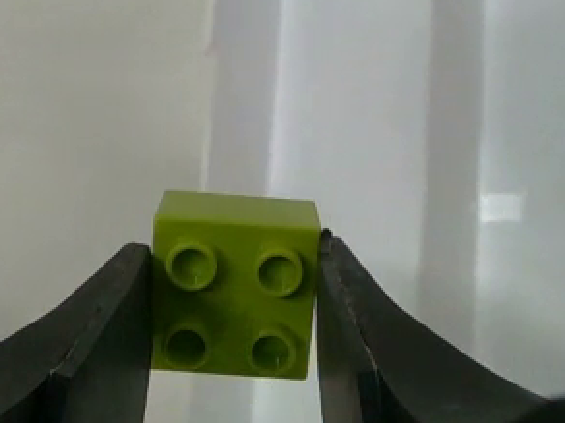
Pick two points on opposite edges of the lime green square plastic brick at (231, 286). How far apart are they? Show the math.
Actual span ≈ 3.3 cm
Opposite edges: (225, 373), (239, 196)
Span in pixels = √((239 - 225)² + (373 - 196)²) = 178 px
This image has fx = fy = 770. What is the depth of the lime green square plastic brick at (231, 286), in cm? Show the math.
Depth = focal length · actual span / span in pixels = 770 · 3.3 / 178 = 14.3 cm
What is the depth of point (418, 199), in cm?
26.7
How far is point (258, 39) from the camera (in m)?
0.326
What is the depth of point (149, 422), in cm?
37.0
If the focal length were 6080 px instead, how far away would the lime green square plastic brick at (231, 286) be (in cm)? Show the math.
Depth = focal length · actual span / span in pixels = 6080 · 3.3 / 178 = 112.7 cm
